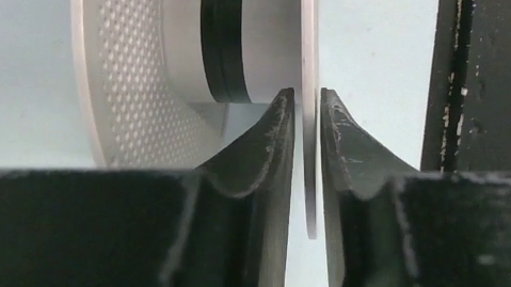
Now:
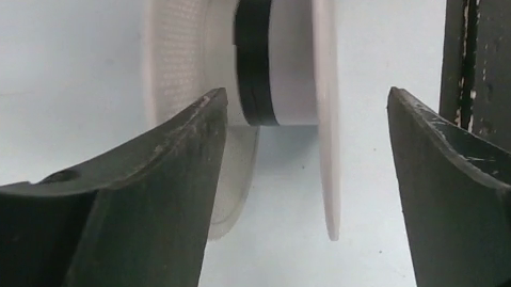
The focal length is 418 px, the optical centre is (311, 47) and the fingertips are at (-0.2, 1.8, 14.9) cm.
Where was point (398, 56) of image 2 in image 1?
[384, 45]
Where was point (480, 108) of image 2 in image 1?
[471, 106]
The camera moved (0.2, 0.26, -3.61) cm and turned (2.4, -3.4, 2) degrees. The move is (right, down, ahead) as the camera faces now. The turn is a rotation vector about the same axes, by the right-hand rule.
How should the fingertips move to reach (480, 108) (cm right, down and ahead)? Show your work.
In image 1: (471, 106)
Lens distortion: small
Without the rotation = (471, 106) rotated by (-2.4, 3.4, -2) degrees = (504, 119)
Parallax in x = 504 - 480 = 24 px
Pixels from centre = 504 - 311 = 193 px
Depth = (focal length * move right - pixels from centre * move ahead) / parallax = (418 * 0.2 - 193 * (-3.61)) / 24 = (83.6 - (-696.73)) / 24 = 780.33 / 24 = 32.5 cm
Right of the camera = (x - centre x) * depth / focal length = (480 - 311) * 32.5 / 418 = 13.1 cm
Down from the camera = (y - centre y) * depth / focal length = (108 - 47) * 32.5 / 418 = 4.7 cm
From the fingertips = (right, down, depth) - fingertips = (13.1, 4.7, 32.5) - (-0.2, 1.8, 14.9) = (13.3, 2.9, 17.6) cm
Would the fingertips close on that exact spot? no
